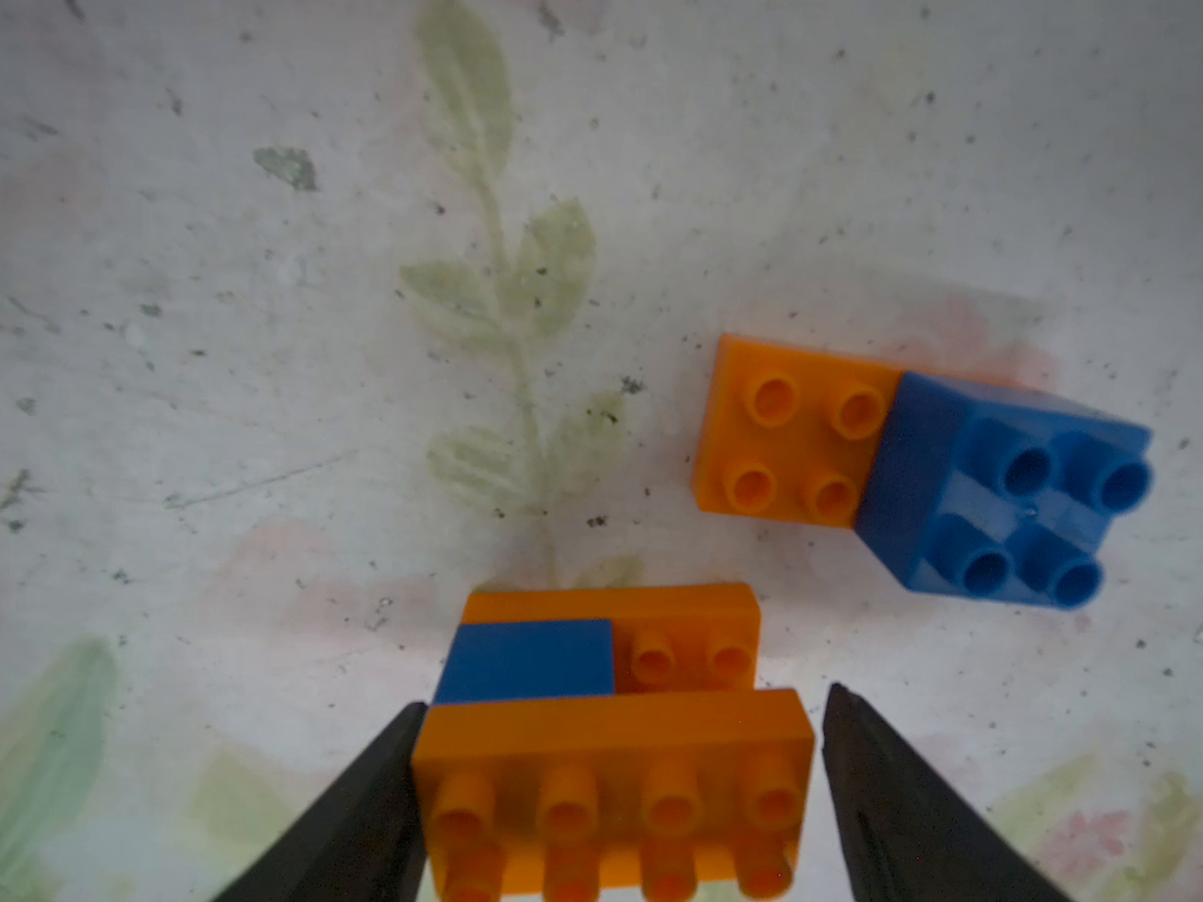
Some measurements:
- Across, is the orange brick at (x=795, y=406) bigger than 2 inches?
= no
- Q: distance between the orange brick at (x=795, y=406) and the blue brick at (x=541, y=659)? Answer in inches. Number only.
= 2.5
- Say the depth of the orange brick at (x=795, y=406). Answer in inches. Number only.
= 3.5
